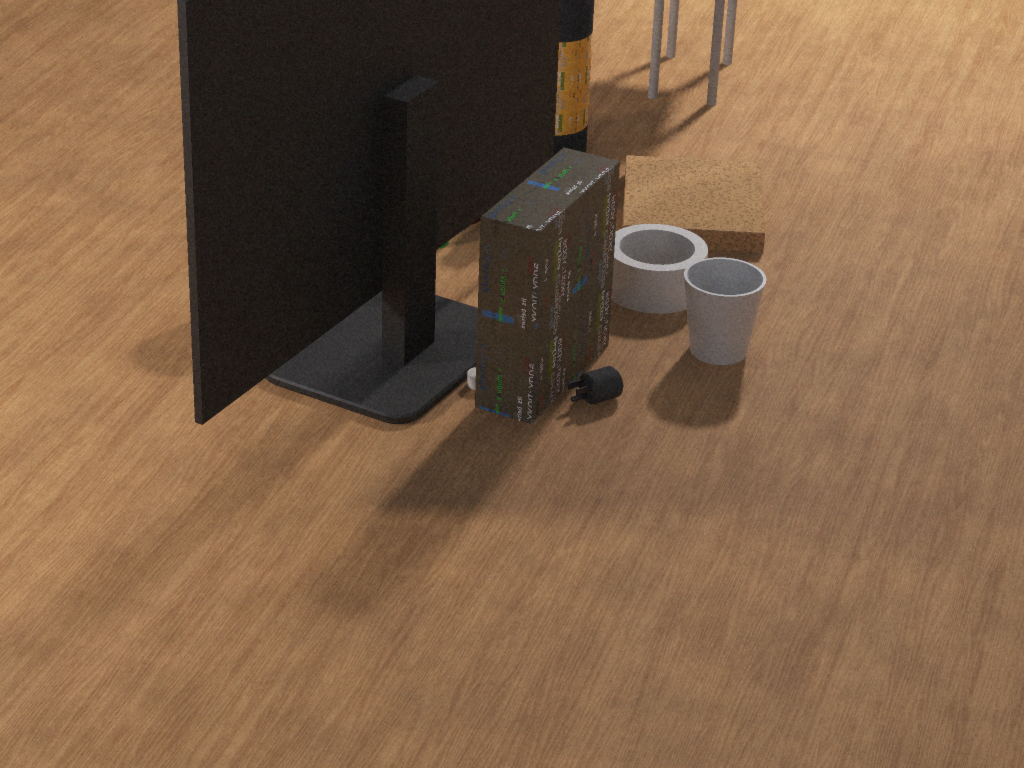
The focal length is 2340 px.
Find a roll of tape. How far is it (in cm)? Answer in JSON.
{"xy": [654, 267], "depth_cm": 230.6}
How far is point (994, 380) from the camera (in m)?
2.23
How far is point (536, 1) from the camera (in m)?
2.29
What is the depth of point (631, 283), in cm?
231.6
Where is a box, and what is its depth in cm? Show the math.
Location: (545, 283)
Edges: (535, 418), (552, 157)
Apparent size = √((552 - 535)² + (418 - 157)²) = 262 px
Actual size ≈ 24.2 cm
Depth = focal length × actual size / apparent size = 2340 × 24.2 / 262 = 216.1 cm
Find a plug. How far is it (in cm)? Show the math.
Location: (598, 385)
Edges: (576, 392), (621, 378)
Apparent size = √((621 - 576)² + (392 - 378)²) = 47 px
Actual size ≈ 4.5 cm
Depth = focal length × actual size / apparent size = 2340 × 4.5 / 47 = 224.0 cm
